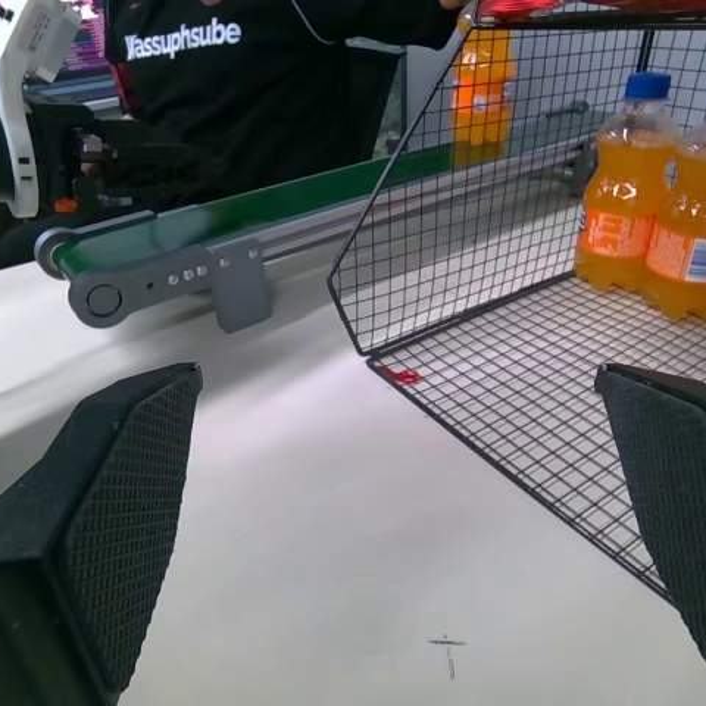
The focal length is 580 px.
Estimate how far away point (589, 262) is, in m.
0.46
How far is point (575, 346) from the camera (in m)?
0.40
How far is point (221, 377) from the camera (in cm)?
39.6
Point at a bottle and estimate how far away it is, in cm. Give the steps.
Position in the image: (625, 191)
Endpoints: (605, 289), (653, 72)
Apparent size = √((653 - 605)² + (289 - 72)²) = 222 px
Actual size ≈ 15.7 cm
Depth = focal length × actual size / apparent size = 580 × 15.7 / 222 = 41.0 cm
